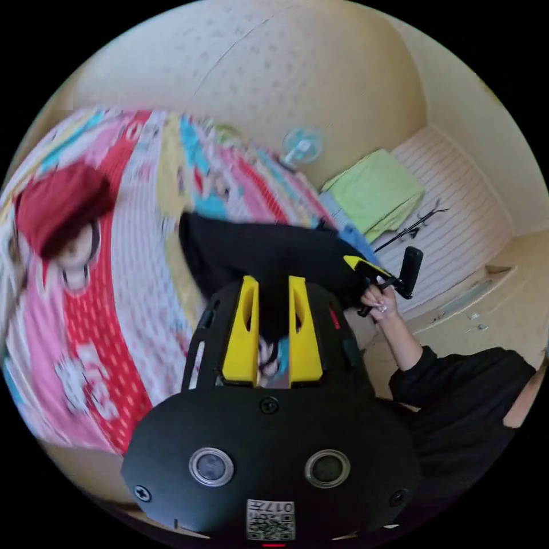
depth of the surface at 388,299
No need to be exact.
It's about 32 centimetres away.
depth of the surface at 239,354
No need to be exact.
It's about 7 centimetres away.
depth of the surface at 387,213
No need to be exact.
It's about 151 centimetres away.
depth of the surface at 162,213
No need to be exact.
It's about 29 centimetres away.
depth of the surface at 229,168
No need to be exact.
It's about 60 centimetres away.
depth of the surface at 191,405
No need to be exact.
It's about 4 centimetres away.
